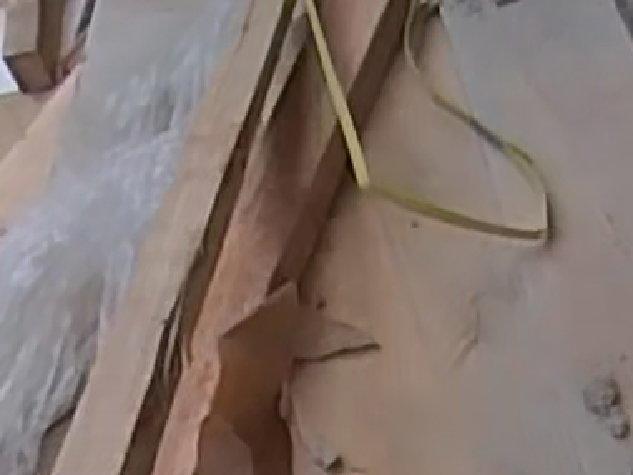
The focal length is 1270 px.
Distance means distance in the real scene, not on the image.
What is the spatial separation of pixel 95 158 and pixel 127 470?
1.745 feet

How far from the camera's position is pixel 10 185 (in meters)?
1.144

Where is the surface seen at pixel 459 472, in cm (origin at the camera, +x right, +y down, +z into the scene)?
(9.1, 14.9, 80.8)

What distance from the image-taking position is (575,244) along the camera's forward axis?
0.877 meters

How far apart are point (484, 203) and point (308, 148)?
0.137m

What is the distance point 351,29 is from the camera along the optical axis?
0.991 m

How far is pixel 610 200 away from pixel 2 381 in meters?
0.450

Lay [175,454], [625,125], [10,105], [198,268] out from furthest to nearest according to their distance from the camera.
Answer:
[10,105]
[625,125]
[175,454]
[198,268]

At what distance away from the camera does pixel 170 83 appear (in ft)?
3.670

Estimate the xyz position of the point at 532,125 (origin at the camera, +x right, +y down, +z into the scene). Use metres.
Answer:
(0.160, -0.083, 0.933)

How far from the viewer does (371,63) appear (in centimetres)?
97.9

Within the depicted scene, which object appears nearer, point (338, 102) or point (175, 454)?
point (175, 454)

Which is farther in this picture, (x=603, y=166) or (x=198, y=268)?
(x=603, y=166)

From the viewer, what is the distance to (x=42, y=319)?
94.5 centimetres

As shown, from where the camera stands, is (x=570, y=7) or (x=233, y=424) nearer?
(x=233, y=424)

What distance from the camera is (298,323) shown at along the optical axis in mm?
894

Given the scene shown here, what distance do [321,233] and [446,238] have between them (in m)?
0.094

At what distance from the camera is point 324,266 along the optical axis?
930mm

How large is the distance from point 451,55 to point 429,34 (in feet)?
0.105

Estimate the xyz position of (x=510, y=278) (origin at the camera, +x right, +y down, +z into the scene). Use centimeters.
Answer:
(13.4, 2.8, 87.5)

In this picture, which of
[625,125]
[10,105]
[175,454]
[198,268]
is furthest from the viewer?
[10,105]

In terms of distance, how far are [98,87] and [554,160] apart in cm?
45.1

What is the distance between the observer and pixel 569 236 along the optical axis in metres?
0.880
